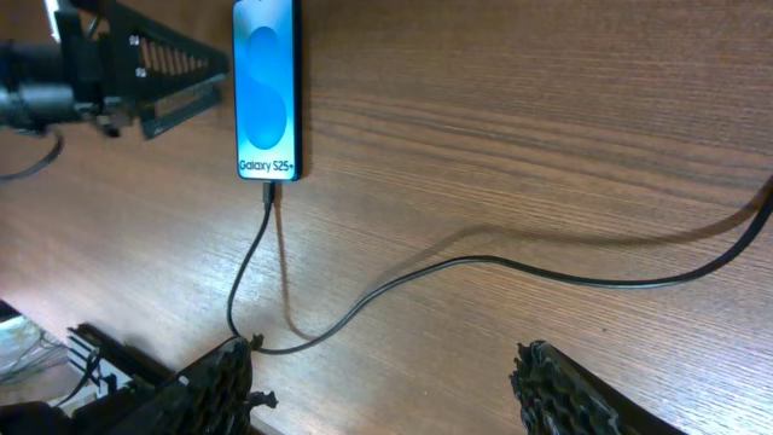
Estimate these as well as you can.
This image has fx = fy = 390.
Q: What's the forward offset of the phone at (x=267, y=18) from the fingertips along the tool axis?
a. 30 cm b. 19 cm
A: a
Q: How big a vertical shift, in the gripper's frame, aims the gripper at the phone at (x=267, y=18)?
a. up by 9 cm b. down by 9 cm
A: a
